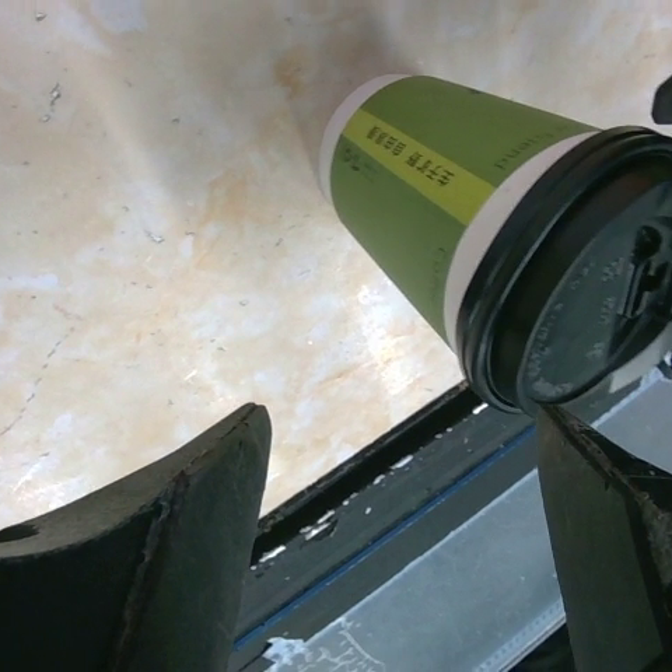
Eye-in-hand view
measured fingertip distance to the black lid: 5.2 cm
